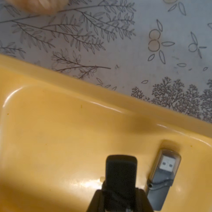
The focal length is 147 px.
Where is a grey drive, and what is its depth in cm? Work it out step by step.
Location: (161, 181)
Opposite edges: (150, 175), (172, 184)
Span in the image = sqrt((172 - 150)**2 + (184 - 175)**2) = 24 px
Actual span ~ 2.0 cm
Distance from the camera = focal length * actual span / span in the image = 147 * 2.0 / 24 = 12.2 cm
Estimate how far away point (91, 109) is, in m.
0.13
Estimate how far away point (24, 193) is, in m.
0.15
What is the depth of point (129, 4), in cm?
12.0
